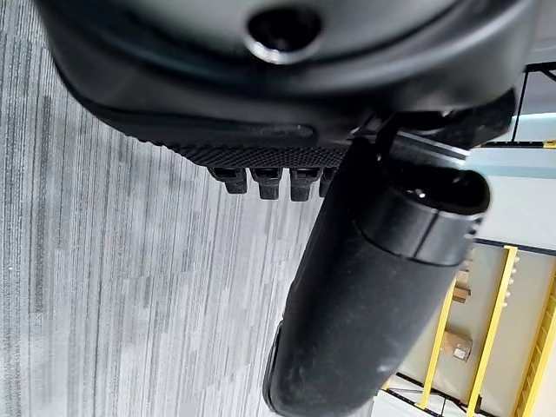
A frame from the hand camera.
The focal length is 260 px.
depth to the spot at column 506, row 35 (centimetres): 3.9
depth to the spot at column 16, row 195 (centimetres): 44.0
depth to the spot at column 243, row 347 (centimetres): 102.8
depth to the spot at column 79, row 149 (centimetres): 49.9
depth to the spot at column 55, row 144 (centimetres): 47.0
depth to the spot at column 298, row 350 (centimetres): 6.9
